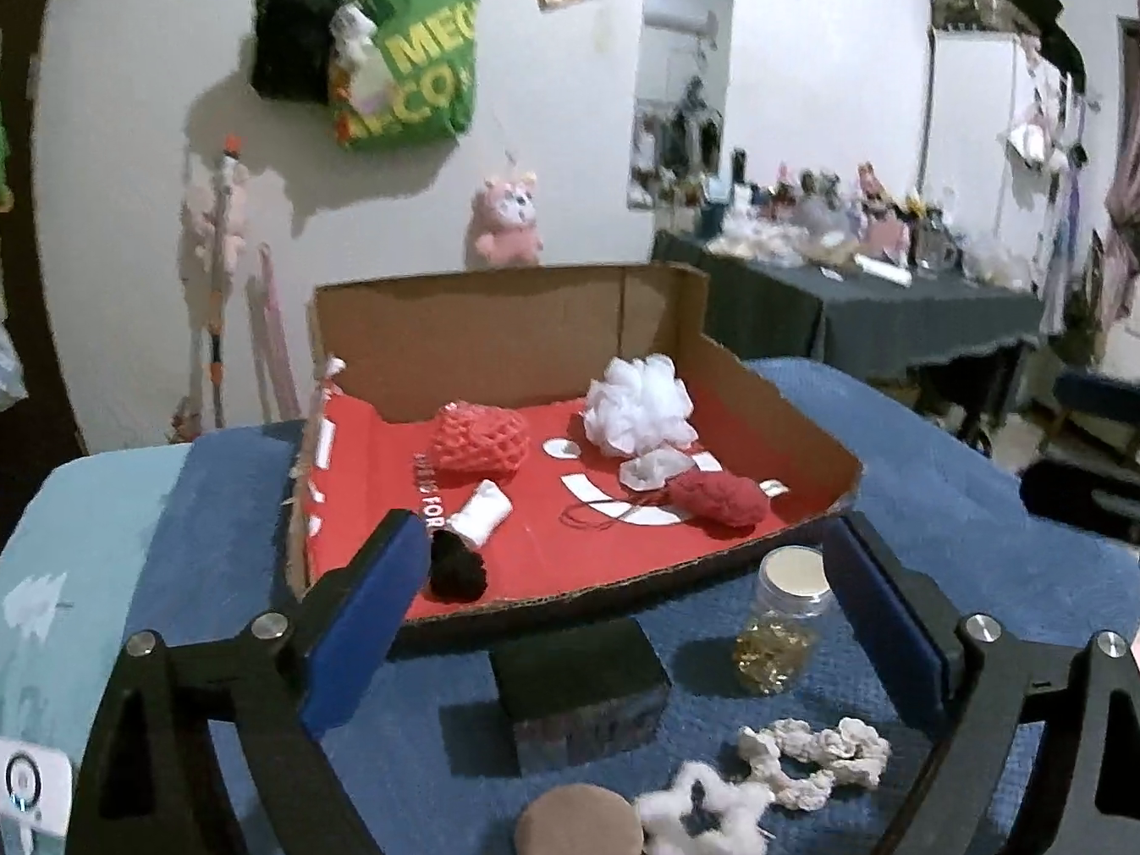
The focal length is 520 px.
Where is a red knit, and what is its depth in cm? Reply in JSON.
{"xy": [713, 494], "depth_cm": 35.8}
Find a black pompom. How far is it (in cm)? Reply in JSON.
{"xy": [455, 566], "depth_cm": 27.5}
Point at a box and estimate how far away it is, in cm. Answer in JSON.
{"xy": [516, 338], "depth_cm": 47.2}
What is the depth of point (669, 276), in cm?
50.8
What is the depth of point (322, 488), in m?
0.309
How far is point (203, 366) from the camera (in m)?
1.051
